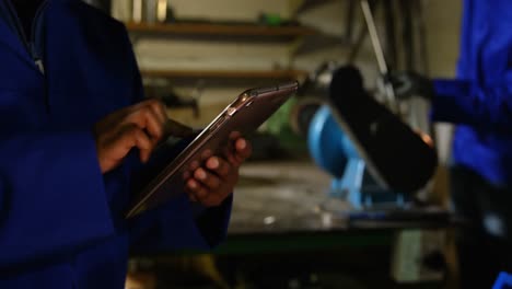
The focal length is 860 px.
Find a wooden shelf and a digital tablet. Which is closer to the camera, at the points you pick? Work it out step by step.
Wooden shelf: pixel (220, 30), depth ≈ 351.1 cm
Digital tablet: pixel (213, 142), depth ≈ 105.6 cm
Depths: 105.6 < 351.1
Closer: digital tablet
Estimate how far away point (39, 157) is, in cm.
93.5
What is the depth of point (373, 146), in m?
1.66
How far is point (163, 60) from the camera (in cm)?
370.0
